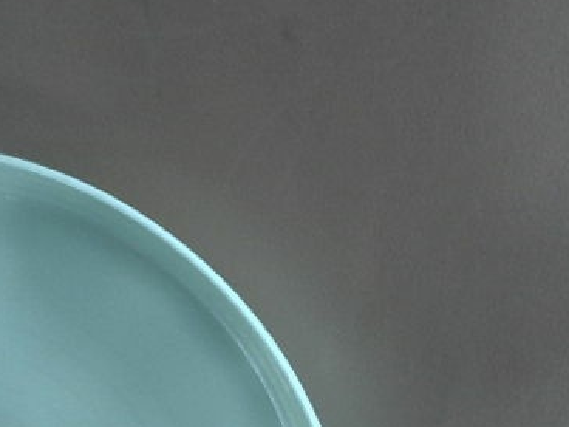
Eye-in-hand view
the spot at x=319, y=76 to the spot at x=200, y=325 dist (millimeters): 61
the spot at x=200, y=325 z-depth (millimeters): 161
the spot at x=240, y=39 camera depth (millimeters): 154
direct distance the spot at x=328, y=222–the spot at x=548, y=389 (millimeters): 57
measured depth of the spot at x=228, y=293 (millimeters): 159
the spot at x=477, y=342 depth estimate (millimeters): 151
the spot at x=319, y=76 camera depth (millimeters): 151
